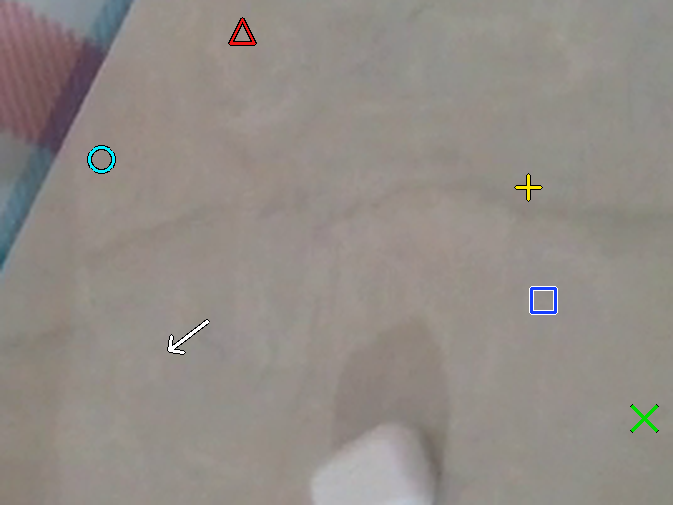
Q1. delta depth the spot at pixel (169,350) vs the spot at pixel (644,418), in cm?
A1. 19 centimetres

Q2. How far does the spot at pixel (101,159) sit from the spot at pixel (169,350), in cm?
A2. 17 centimetres

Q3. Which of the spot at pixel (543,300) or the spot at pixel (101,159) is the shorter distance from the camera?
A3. the spot at pixel (543,300)

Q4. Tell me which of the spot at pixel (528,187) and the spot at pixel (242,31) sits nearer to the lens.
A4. the spot at pixel (528,187)

